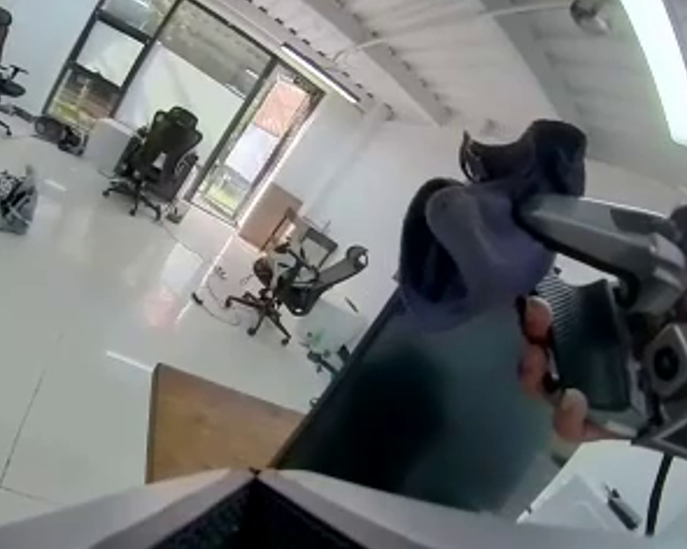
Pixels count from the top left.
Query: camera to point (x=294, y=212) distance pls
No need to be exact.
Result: around 504 cm
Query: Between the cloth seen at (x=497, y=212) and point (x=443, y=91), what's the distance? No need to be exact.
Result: around 403 cm
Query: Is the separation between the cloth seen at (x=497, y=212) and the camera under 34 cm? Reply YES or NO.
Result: YES
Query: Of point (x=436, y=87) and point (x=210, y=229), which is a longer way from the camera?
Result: point (x=210, y=229)
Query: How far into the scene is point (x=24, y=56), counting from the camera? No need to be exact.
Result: around 291 cm
